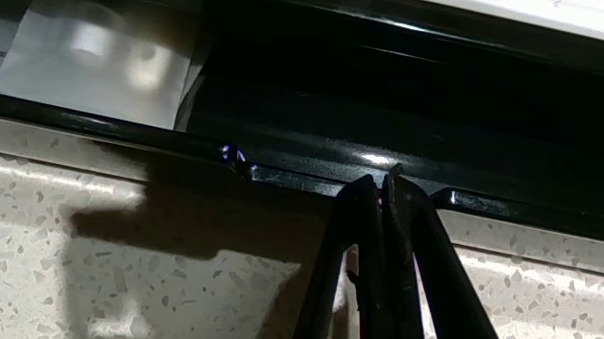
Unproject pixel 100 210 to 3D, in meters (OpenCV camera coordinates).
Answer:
(-0.057, 0.012, 0.171)

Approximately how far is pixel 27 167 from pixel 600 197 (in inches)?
6.49

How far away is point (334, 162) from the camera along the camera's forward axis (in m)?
0.17

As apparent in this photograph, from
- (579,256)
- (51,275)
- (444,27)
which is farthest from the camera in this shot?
(51,275)

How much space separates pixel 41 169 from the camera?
0.17 metres

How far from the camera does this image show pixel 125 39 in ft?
0.48

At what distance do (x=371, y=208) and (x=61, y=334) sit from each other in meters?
0.10

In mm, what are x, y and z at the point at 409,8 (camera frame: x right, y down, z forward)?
(21, -31, 116)

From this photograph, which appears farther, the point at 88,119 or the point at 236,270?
the point at 236,270

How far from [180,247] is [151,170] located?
0.119 ft

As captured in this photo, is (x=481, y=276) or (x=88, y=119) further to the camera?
(x=481, y=276)

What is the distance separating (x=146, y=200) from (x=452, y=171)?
0.290 ft

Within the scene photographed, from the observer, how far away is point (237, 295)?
0.17 meters

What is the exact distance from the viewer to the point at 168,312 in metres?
0.17

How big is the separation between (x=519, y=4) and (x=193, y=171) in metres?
0.08

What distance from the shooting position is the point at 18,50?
145 millimetres

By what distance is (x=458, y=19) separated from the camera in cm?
11.6

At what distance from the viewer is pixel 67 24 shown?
0.14 meters

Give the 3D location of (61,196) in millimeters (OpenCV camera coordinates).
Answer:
(-68, 8, 172)

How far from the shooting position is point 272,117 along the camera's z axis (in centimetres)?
16.9

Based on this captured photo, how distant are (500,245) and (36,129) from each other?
0.11 metres

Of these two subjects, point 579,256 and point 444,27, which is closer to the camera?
point 444,27

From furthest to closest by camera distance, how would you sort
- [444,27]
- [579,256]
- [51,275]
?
[51,275], [579,256], [444,27]
